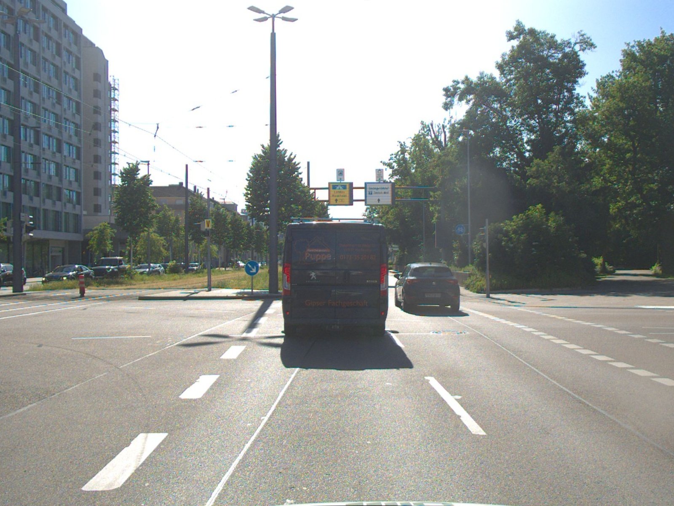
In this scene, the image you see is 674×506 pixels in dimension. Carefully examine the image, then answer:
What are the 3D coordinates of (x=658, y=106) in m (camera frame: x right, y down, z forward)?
(26.30, -11.38, 54.60)

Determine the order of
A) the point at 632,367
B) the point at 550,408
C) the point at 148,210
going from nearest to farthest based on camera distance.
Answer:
the point at 550,408 → the point at 632,367 → the point at 148,210

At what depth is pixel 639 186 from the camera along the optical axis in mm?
52755

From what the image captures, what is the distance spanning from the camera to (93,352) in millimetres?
10820

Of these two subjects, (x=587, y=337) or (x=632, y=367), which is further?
(x=587, y=337)

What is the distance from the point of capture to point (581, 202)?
39.2 m

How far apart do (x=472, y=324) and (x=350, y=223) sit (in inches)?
177

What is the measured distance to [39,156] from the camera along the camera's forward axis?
260ft

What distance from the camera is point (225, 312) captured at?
62.7 feet

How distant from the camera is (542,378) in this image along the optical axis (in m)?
8.56

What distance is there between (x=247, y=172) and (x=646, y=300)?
70.2 feet

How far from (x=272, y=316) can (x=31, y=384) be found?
392 inches

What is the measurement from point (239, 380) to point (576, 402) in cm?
393

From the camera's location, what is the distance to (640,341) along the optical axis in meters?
12.2

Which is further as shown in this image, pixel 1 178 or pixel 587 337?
pixel 1 178

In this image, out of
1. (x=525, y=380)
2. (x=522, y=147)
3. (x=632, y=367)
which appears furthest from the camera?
(x=522, y=147)

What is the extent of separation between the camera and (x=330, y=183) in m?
52.2

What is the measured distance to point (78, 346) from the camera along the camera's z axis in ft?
38.7

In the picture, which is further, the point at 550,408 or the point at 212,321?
the point at 212,321

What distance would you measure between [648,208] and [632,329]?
44.8 metres

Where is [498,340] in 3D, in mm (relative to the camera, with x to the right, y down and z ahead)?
(3018, 1554, 12637)

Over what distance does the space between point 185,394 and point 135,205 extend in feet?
135

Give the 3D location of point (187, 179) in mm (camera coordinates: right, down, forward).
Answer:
(-13746, -6394, 63083)
